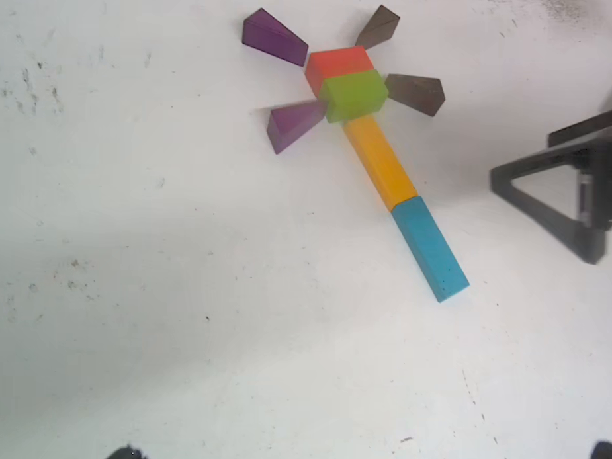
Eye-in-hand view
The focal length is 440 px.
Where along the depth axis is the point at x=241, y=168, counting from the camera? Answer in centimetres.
39.6 centimetres

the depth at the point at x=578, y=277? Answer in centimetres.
42.7 centimetres

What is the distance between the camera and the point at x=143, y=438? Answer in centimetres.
30.6 centimetres

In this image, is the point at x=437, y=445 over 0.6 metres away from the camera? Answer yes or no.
no

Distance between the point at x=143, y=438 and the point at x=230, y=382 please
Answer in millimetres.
60 millimetres

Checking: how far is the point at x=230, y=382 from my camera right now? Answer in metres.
0.328 metres

